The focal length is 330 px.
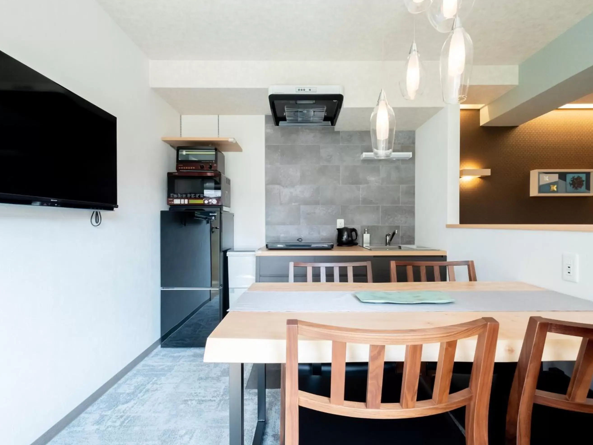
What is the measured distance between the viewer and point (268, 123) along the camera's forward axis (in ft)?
12.0

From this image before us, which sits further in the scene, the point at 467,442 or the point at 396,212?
the point at 396,212

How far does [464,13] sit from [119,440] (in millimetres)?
2470

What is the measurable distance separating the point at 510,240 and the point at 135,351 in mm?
2752

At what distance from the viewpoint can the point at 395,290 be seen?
166 cm

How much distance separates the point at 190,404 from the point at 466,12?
7.88ft

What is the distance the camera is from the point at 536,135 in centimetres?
356

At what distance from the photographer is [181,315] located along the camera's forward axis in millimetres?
3051

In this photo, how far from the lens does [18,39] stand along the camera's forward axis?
1.48m

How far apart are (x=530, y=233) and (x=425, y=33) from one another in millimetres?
1568

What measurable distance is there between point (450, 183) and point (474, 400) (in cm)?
248

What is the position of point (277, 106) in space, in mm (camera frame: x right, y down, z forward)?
(-158, -972, 2782)

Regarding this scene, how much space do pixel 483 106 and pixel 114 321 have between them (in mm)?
3893

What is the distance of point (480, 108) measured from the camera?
11.5 feet

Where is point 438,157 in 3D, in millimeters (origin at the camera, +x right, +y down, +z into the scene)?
(1350, -615, 3140)

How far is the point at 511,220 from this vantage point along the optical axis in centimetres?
357

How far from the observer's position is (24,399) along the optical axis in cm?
150

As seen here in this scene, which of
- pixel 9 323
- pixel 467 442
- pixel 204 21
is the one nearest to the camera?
pixel 467 442

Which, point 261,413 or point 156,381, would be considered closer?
point 261,413

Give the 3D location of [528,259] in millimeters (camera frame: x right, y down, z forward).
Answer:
(1314, 207, 1866)

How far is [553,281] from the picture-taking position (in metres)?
1.65

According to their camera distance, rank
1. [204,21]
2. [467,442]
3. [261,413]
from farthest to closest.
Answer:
1. [204,21]
2. [261,413]
3. [467,442]

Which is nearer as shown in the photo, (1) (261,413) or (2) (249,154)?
(1) (261,413)
